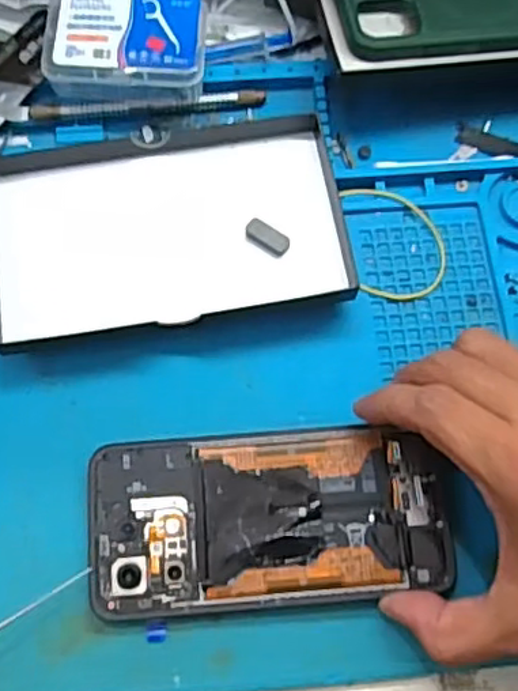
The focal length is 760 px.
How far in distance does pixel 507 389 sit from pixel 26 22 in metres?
0.33

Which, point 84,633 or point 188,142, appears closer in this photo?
point 84,633

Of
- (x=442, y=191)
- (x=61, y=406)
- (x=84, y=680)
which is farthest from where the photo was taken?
(x=442, y=191)

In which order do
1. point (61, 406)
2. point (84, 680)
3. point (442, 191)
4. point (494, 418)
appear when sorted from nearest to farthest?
point (494, 418) → point (84, 680) → point (61, 406) → point (442, 191)

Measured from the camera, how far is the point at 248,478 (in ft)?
1.15

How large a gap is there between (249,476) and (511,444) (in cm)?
12.0

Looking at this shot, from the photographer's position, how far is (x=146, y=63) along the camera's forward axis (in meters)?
0.39

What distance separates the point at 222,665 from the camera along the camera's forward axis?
0.34 metres

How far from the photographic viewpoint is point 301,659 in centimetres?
33.8

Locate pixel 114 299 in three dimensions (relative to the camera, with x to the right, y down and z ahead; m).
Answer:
(-0.071, -0.023, 0.374)

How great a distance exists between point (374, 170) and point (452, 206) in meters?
0.05

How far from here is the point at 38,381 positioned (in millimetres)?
371

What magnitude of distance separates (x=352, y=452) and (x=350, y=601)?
0.214 feet

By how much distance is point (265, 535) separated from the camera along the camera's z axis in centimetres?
34.3

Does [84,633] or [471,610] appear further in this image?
[84,633]

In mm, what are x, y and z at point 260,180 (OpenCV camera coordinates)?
(1, -87, 400)

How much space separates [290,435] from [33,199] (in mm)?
179

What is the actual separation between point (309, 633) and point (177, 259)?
186 mm

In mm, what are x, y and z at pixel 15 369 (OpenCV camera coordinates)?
(-118, 11, 371)

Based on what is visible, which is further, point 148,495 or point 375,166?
point 375,166

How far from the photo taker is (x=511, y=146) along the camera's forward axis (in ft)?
1.38

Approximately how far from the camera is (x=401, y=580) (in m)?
0.34

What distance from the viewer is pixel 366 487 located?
0.35 meters
